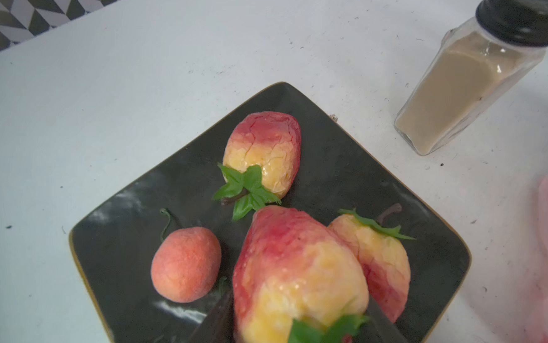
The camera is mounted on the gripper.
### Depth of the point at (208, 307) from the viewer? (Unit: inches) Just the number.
5.4

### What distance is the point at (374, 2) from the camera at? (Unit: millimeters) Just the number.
294

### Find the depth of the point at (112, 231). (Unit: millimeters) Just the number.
160

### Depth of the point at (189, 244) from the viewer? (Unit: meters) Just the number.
0.124

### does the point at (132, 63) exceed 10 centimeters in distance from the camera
Yes.

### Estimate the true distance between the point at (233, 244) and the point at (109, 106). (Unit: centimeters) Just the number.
19.7

